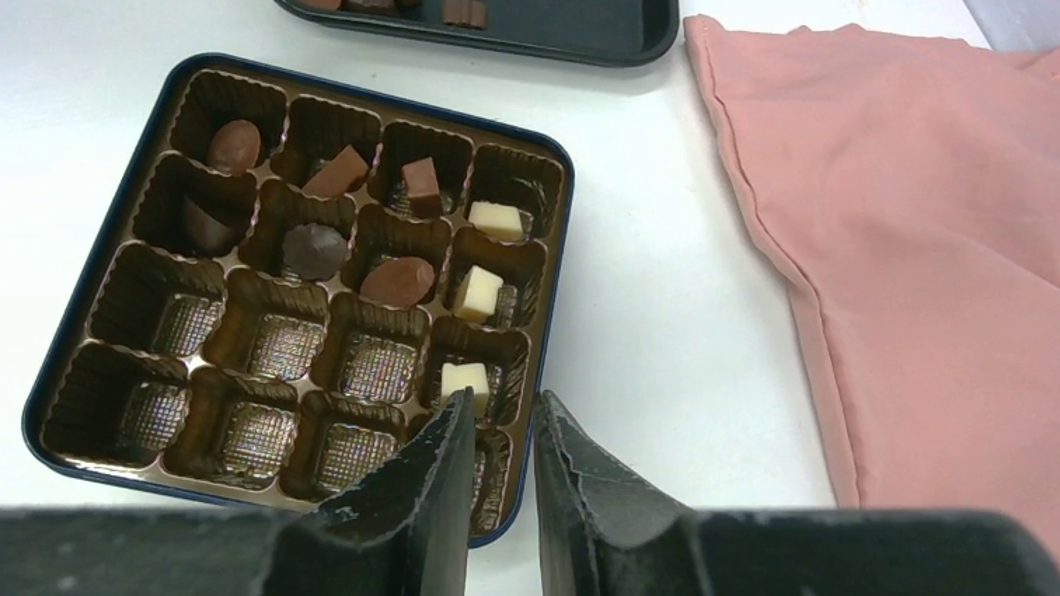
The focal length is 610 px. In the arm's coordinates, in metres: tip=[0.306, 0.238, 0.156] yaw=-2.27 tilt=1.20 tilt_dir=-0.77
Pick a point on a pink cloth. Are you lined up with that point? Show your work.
Pink cloth: pixel (914, 147)
Going straight down, the gripper lands at: (448, 461)
Gap right in the image ≈ 0.259 m
Gap up in the image ≈ 0.177 m
Image right, in the arm's axes = (cos(yaw), sin(yaw)) = (cos(-2.27), sin(-2.27)) = (-0.644, -0.765)
Image up, in the arm's axes = (-sin(yaw), cos(yaw)) = (0.765, -0.644)
Move = gap right · image right + gap up · image up = 0.259 · (-0.644, -0.765) + 0.177 · (0.765, -0.644) = (-0.031, -0.312) m
Goal = tip + move = (0.306, 0.238) + (-0.031, -0.312) = (0.275, -0.074) m
Length of the move = √((-0.031)² + (-0.312)²) = 0.314 m
Lined up (within 0.02 m)? 0.314 ≥ 0.02, so no
